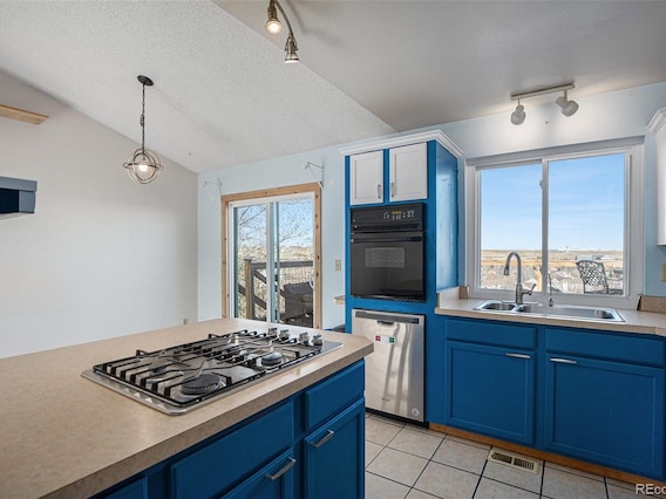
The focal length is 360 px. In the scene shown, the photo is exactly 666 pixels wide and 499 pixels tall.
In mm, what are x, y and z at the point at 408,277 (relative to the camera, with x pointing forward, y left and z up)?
(2727, -577, -210)

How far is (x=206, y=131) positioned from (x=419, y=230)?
8.73ft

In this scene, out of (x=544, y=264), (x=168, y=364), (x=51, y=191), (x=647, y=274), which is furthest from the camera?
(x=51, y=191)

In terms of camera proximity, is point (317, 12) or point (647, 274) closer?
point (317, 12)

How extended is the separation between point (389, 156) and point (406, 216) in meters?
0.50

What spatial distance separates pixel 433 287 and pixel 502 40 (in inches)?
62.9

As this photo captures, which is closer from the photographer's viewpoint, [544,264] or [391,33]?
[391,33]

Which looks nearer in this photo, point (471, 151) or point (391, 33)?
point (391, 33)

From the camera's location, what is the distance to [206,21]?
246cm

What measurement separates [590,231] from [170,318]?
4.77 metres

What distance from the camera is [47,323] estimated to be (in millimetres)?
3749

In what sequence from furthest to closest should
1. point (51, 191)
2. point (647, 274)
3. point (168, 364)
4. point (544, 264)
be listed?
point (51, 191)
point (544, 264)
point (647, 274)
point (168, 364)

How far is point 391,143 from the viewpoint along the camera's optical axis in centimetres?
280

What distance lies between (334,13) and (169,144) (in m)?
3.26

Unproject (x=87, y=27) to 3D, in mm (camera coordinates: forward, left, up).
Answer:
(2720, 1848, 1673)

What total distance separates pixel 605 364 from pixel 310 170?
312 centimetres

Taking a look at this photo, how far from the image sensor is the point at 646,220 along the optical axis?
2.44 meters

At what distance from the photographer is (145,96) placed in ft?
11.4

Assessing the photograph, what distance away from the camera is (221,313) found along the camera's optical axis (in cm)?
494

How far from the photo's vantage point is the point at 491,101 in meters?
2.70

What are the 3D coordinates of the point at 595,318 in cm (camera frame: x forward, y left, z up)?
(240, -177, -46)

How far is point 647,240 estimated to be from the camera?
7.98ft

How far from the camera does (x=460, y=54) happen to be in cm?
213
